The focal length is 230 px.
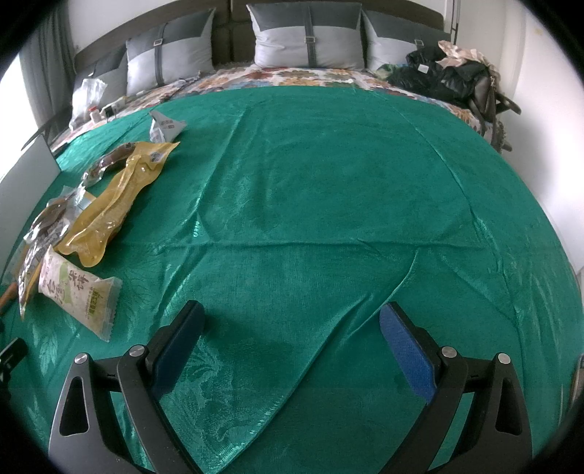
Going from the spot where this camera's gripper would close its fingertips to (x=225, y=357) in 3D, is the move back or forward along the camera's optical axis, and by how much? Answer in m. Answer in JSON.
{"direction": "back", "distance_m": 0.032}

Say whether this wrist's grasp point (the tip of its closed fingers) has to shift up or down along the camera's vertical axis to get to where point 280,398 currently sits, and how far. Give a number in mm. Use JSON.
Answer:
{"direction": "down", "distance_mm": 36}

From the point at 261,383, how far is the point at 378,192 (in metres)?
0.154

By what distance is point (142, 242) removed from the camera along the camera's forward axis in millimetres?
142

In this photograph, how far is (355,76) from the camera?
0.736 meters

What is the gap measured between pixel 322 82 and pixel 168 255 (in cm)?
77.7

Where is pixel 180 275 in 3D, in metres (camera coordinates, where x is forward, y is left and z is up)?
(0.126, 0.066, -0.021)

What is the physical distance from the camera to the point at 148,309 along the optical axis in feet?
0.365

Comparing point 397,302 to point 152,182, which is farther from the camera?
point 152,182

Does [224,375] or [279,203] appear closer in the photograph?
[224,375]

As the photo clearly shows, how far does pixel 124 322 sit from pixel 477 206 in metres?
0.299

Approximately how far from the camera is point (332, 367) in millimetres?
94

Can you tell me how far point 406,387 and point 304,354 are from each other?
56 mm

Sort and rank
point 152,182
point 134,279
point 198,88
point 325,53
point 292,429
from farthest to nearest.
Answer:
point 325,53
point 198,88
point 152,182
point 134,279
point 292,429

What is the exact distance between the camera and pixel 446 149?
0.218m

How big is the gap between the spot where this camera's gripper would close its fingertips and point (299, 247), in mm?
34

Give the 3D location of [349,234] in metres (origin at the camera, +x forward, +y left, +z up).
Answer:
(0.140, -0.039, 0.004)

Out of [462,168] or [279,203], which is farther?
[462,168]

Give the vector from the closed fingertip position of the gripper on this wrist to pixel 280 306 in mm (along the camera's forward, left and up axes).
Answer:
(-15, 5, 3)

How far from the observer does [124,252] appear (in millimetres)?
136

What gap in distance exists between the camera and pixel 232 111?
27.9cm

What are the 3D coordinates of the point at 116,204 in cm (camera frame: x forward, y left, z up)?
(14.3, 14.1, 3.1)

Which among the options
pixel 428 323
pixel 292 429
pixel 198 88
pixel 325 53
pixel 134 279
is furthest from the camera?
pixel 325 53

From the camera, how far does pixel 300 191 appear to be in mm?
165

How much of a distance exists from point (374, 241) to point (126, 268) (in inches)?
6.71

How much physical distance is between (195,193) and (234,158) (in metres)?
0.054

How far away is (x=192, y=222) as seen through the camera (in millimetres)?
151
